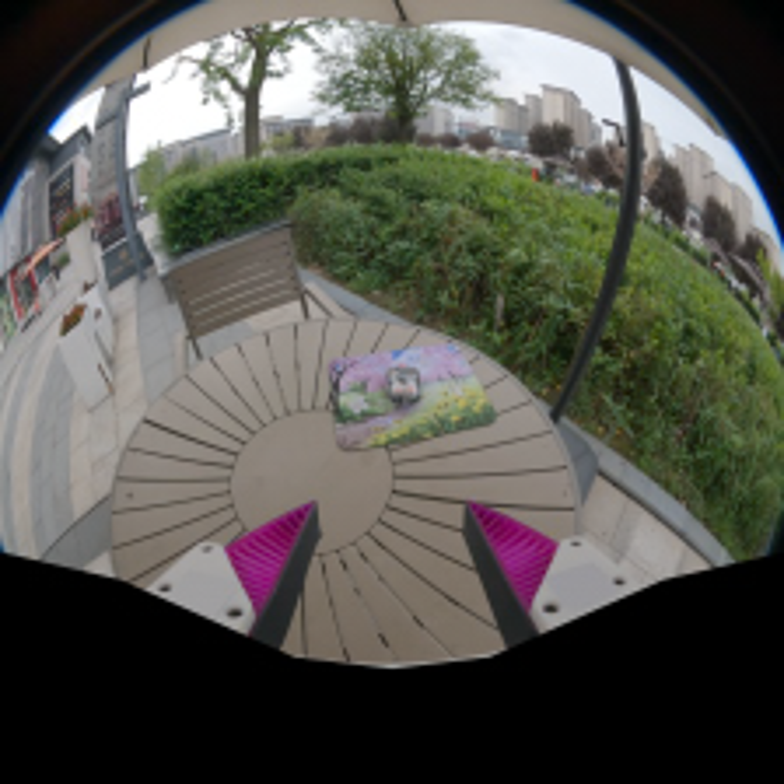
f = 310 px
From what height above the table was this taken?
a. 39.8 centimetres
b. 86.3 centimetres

a

